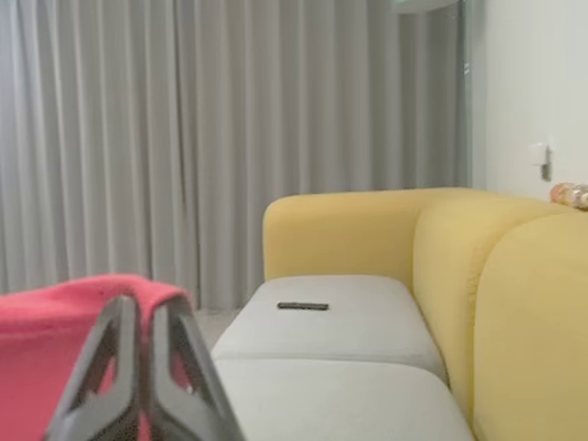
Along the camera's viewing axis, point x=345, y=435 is 1.00 m out.
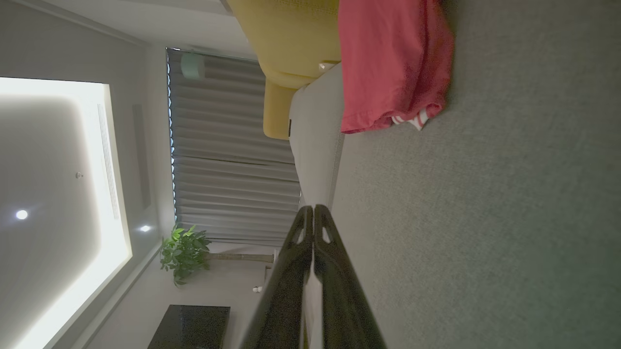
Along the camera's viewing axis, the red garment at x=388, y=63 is 0.19 m out.
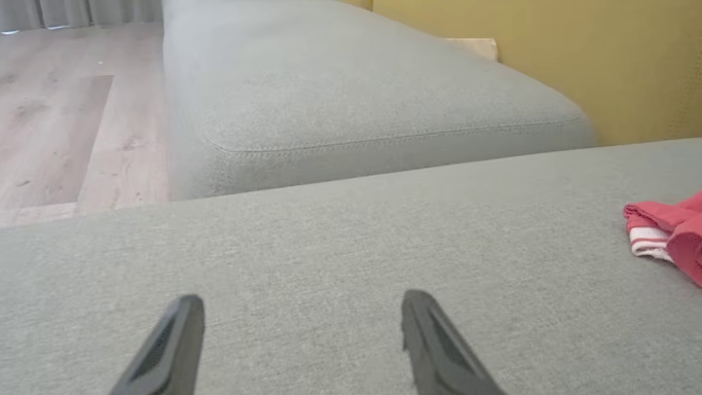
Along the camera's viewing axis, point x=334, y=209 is 0.36 m out.
